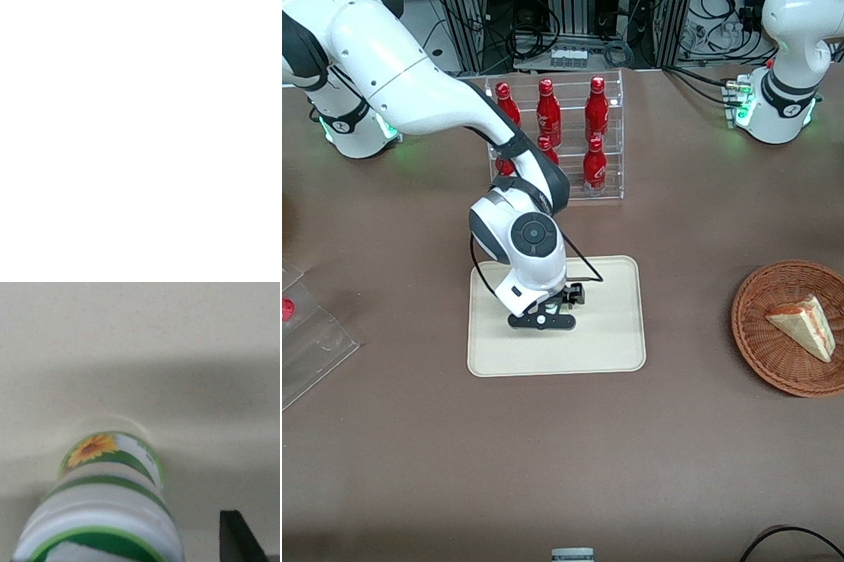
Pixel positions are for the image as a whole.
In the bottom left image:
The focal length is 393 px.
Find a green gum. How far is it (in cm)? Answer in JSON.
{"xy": [102, 552], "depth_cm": 11.1}
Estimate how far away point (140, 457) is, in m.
0.17
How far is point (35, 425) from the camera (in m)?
0.19
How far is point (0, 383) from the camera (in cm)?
18.9
